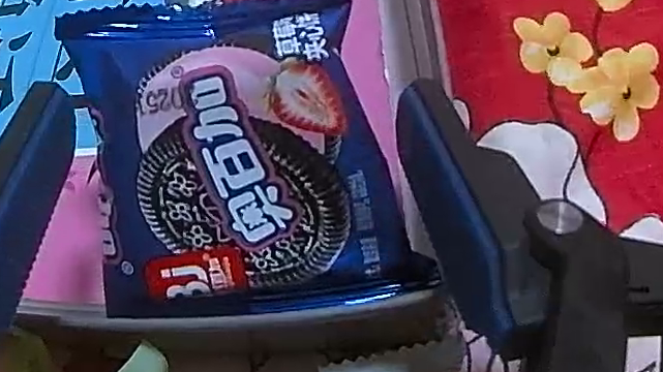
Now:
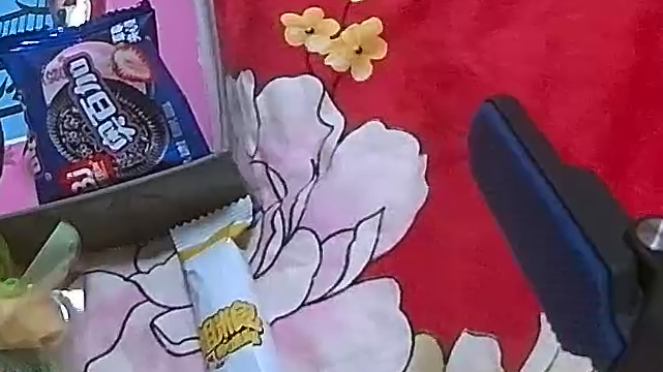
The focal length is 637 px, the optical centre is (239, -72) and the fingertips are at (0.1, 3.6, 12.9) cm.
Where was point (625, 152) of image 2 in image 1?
out of view
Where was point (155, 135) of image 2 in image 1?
[327, 225]
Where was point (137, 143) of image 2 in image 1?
[292, 233]
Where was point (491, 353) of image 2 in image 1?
out of view
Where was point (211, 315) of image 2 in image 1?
out of view
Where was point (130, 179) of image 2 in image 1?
[272, 305]
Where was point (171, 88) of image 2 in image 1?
[366, 146]
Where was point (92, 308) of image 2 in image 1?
out of view
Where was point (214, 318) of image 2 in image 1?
out of view
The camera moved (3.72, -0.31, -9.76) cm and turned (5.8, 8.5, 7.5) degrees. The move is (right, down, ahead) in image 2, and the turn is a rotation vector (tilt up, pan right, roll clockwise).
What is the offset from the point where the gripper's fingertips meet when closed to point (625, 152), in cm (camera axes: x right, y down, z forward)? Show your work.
In image 1: out of view, so can't triangulate
Estimated depth: about 17.1 cm
Right of the camera: about 12.6 cm
Down from the camera: about 7.3 cm
Offset = (right, down, depth) - fingertips = (12.6, 7.3, 17.1) - (0.1, 3.6, 12.9) = (12.5, 3.7, 4.2) cm
Between the fingers? no
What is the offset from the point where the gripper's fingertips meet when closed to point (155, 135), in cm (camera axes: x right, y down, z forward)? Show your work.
In image 1: (327, 225)
Lens distortion: noticeable, but triangulation still works here
Without the rotation = (327, 225) rotated by (-5.8, -8.5, -7.5) degrees = (278, 294)
Shift in y = 294 - 135 = 159 px
Pixels from centre = 294 - (-72) = 366 px
Depth = (focal length * move down - pixels from centre * move ahead) / shift = (637 * (-0.31) - 366 * (-9.76)) / 159 = (-197.47 - (-3572.16)) / 159 = 3374.69 / 159 = 21.2 cm
Right of the camera: about -2.9 cm
Down from the camera: about 7.2 cm
Offset = (right, down, depth) - fingertips = (-2.9, 7.2, 21.2) - (0.1, 3.6, 12.9) = (-3.0, 3.6, 8.3) cm
Between the fingers? no
